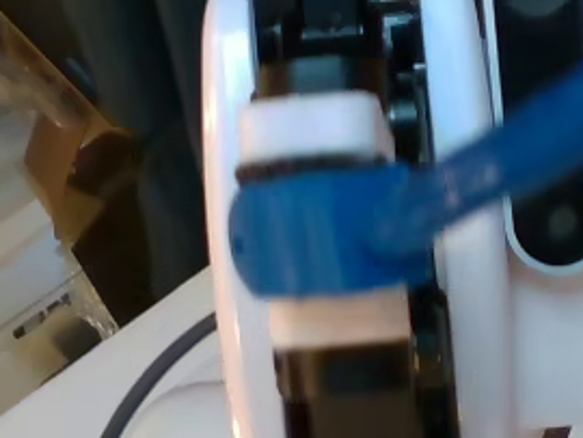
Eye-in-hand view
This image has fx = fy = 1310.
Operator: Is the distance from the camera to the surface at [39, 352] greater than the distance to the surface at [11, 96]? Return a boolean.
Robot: True
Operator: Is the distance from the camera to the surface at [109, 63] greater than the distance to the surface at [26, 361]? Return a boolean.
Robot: False
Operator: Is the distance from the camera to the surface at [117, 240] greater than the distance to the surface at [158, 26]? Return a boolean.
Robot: True
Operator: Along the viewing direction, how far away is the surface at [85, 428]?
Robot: 5.2 feet
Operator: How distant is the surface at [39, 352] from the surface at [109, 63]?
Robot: 10.5 feet
